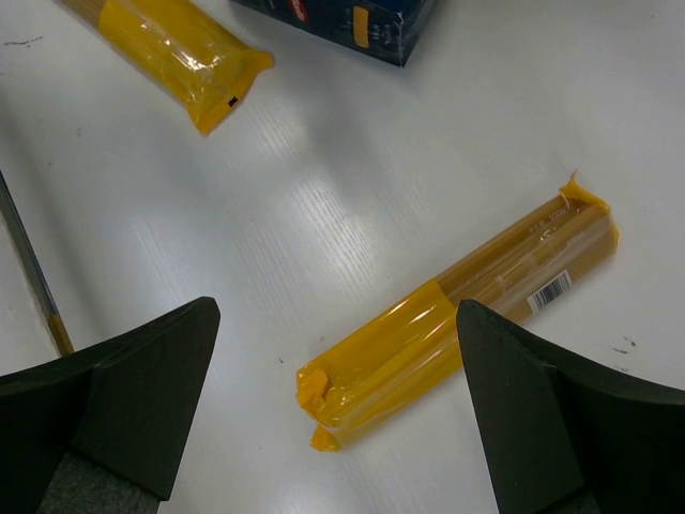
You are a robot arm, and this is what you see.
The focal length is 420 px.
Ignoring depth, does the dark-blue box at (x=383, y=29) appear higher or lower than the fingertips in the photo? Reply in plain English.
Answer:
The dark-blue box at (x=383, y=29) is higher in the photo.
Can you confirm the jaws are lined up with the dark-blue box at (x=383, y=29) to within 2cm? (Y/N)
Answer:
N
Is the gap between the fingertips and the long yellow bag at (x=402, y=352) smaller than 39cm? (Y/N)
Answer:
Y
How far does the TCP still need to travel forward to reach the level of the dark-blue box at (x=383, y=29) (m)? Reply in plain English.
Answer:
To be level with the dark-blue box at (x=383, y=29), the gripper must still advance 0.286m.
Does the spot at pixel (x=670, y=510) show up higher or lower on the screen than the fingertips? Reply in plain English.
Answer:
The spot at pixel (x=670, y=510) is lower in the camera image.
